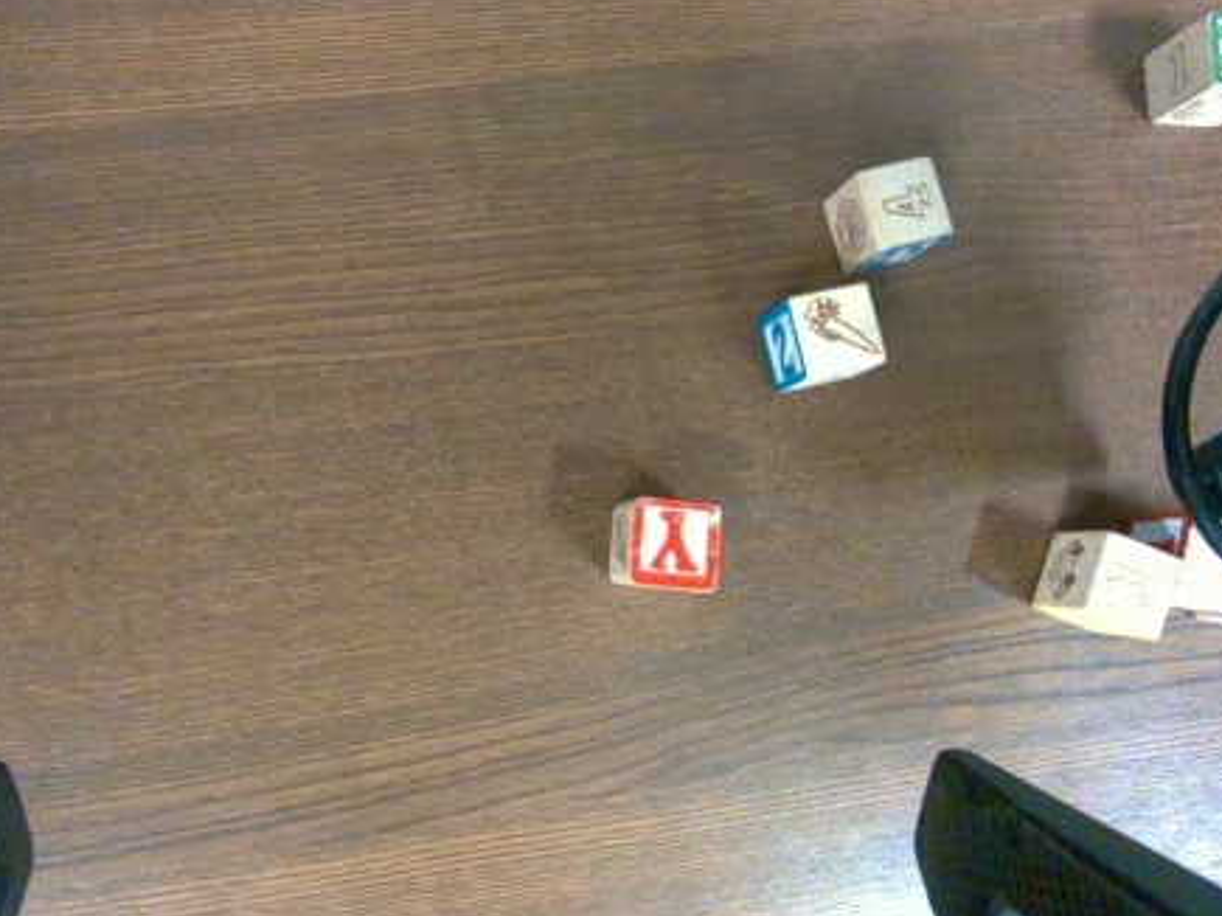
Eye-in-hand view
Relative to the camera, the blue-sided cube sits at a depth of thirty-two centimetres.
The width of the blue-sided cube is four centimetres.
